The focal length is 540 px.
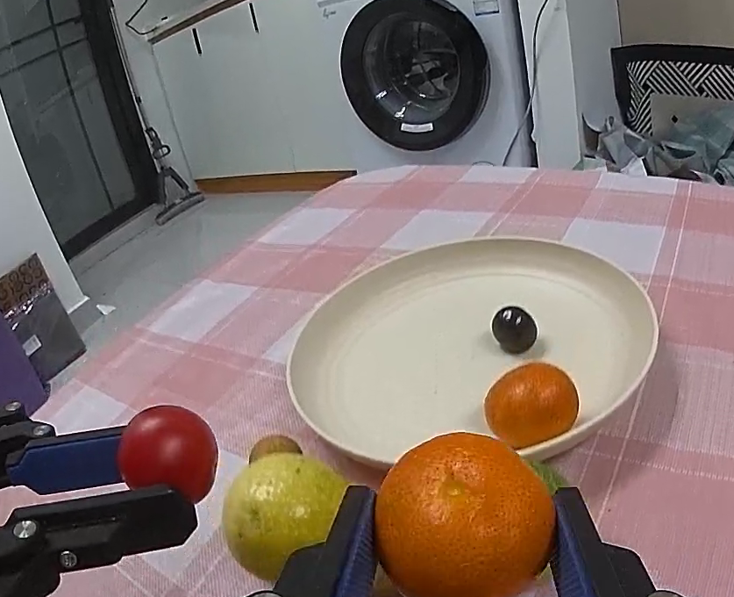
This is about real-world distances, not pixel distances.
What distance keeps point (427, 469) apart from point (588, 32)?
59.07 inches

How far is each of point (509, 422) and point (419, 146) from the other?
137.5 centimetres

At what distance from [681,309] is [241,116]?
2108mm

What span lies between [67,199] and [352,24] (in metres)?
1.508

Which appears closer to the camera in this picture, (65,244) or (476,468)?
(476,468)

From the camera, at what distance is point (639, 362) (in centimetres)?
22.8

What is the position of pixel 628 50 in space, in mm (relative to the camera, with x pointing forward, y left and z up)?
(1471, -798, 840)

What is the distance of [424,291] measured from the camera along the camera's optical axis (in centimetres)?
35.1

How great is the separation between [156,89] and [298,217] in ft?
7.160

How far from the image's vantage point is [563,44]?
1176 mm

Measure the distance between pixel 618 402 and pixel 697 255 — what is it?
19.7 centimetres

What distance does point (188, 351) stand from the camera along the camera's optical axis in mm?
387

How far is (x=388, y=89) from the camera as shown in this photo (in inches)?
61.32

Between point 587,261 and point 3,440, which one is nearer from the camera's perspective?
point 3,440

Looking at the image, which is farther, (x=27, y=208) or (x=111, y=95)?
(x=111, y=95)

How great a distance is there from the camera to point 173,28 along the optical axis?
2.088 m

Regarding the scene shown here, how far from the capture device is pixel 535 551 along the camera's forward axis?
0.306 feet

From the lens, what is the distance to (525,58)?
1254 mm

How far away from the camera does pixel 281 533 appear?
0.171 m

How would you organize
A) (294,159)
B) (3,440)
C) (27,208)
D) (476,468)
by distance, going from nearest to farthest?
(476,468)
(3,440)
(27,208)
(294,159)

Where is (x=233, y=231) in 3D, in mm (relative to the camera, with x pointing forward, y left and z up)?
(2001, 510, 261)

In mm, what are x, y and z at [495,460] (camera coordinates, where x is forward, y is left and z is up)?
(103, -26, -33)

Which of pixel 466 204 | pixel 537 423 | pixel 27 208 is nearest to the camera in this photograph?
pixel 537 423
